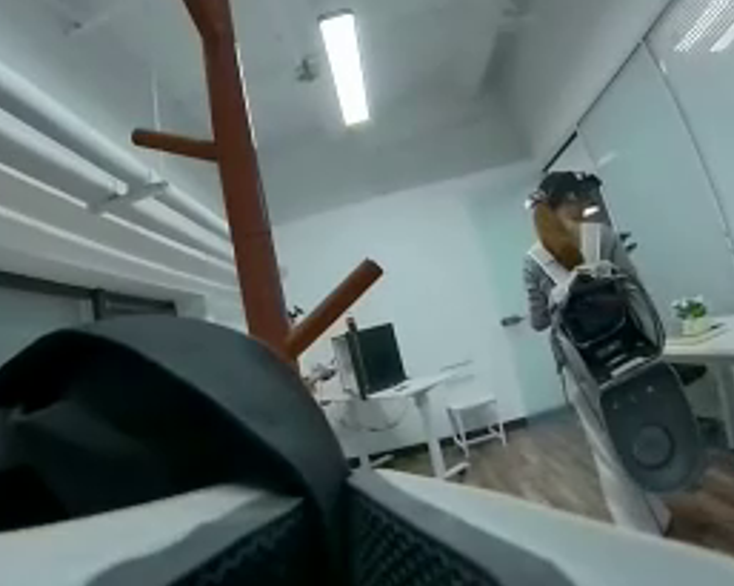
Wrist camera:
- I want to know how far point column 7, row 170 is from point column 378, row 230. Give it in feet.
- 11.2 feet.
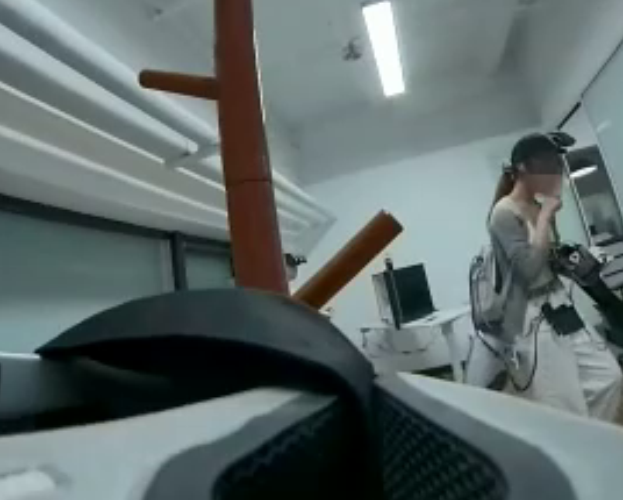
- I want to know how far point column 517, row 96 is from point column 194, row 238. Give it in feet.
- 13.3 feet.
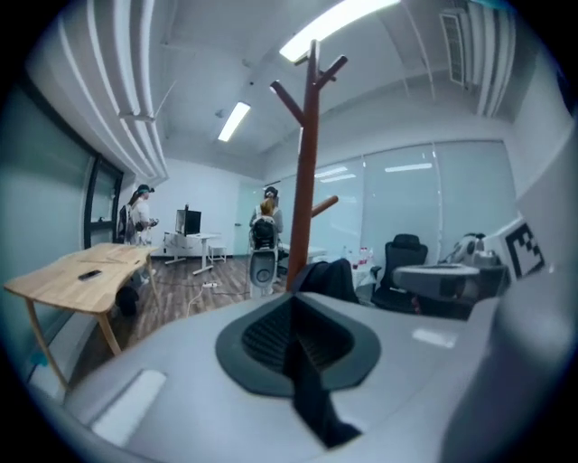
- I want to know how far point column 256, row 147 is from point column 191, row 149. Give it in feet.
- 6.4 feet.
